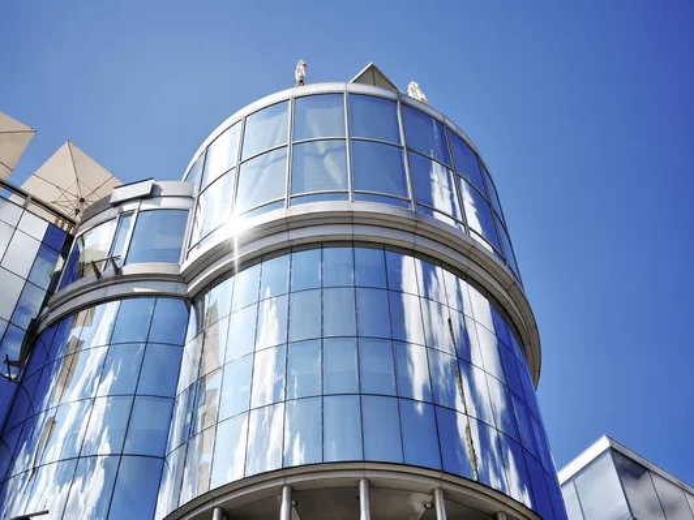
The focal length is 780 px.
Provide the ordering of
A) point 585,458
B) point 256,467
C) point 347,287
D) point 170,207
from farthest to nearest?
1. point 585,458
2. point 170,207
3. point 347,287
4. point 256,467

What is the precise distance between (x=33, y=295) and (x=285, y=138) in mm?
12960

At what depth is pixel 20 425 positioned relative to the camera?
93.2 feet

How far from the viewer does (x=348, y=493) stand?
21703 mm

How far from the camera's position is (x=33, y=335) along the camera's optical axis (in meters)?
32.4

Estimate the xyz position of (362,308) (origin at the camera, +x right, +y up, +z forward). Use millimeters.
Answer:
(478, -1537, 24999)

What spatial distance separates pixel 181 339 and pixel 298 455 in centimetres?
893

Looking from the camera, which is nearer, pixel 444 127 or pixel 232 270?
pixel 232 270

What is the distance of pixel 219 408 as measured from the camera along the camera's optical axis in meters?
24.0

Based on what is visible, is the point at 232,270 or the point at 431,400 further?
the point at 232,270

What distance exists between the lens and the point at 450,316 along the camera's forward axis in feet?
86.0

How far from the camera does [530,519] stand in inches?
900

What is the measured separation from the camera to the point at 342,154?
2999 centimetres

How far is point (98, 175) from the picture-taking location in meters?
45.0

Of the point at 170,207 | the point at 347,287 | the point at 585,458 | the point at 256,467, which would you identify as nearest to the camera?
the point at 256,467

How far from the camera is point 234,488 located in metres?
21.8

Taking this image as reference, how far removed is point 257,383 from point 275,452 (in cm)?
263

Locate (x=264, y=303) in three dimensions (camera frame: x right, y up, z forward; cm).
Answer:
(-275, -143, 2609)

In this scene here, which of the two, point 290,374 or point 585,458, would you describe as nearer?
point 290,374

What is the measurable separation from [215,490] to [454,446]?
269 inches

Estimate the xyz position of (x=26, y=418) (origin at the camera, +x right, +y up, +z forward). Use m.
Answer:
(-11.55, -5.74, 28.34)

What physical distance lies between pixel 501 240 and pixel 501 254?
3.87 ft

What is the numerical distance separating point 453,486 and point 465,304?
7523mm
